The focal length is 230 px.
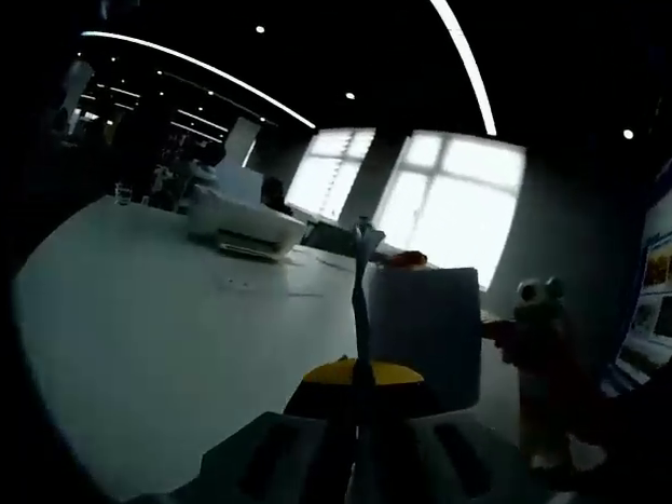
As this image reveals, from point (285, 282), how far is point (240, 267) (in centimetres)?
12.9

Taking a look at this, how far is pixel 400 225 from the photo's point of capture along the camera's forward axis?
2.870 m

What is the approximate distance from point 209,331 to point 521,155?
10.310ft

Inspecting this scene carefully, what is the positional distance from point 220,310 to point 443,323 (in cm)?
33.2

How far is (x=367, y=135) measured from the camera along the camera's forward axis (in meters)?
3.561

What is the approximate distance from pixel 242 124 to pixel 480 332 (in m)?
6.078

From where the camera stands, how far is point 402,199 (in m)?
2.912

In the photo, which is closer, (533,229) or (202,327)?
(202,327)

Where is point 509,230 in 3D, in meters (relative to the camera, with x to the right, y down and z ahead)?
(1.855, -0.241, 1.927)

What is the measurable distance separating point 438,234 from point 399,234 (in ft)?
1.726

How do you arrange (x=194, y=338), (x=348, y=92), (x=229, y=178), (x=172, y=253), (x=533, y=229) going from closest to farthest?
(x=194, y=338) → (x=172, y=253) → (x=229, y=178) → (x=533, y=229) → (x=348, y=92)

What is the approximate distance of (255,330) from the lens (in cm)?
32.5

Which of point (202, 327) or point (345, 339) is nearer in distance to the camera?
point (202, 327)

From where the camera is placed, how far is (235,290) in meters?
0.426

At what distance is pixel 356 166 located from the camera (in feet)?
11.720

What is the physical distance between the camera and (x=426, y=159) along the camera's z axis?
2756 millimetres

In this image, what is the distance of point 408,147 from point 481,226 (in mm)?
1611

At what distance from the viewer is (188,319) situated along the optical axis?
265 mm

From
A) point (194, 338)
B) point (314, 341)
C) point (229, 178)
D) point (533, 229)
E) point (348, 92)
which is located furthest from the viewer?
point (348, 92)

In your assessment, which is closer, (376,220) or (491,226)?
(491,226)

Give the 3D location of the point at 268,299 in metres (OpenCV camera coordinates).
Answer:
(-0.142, 0.097, 0.452)

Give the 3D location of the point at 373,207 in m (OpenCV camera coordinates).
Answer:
(0.527, -0.625, 3.146)

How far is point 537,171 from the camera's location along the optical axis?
5.667ft
